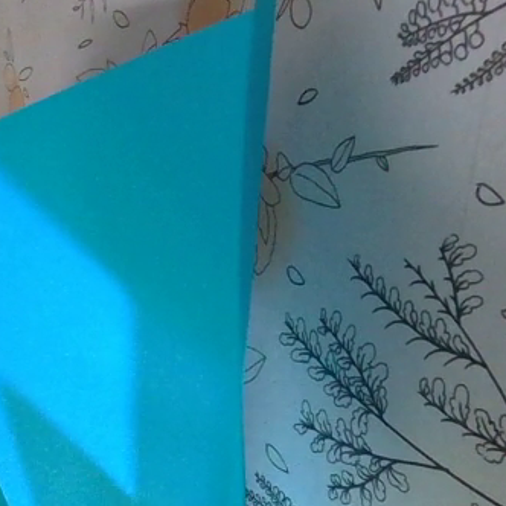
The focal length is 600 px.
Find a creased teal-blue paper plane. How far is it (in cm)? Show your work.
Pixel: (75, 235)
Edge pixels: (74, 87), (243, 494)
Size in the image = √((243 - 74)² + (494 - 87)²) = 441 px
Real size ≈ 7.4 cm
Depth = focal length × real size / size in the image = 600 × 7.4 / 441 = 10.1 cm
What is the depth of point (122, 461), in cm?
11.4
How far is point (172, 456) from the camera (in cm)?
10.9
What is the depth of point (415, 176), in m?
0.08
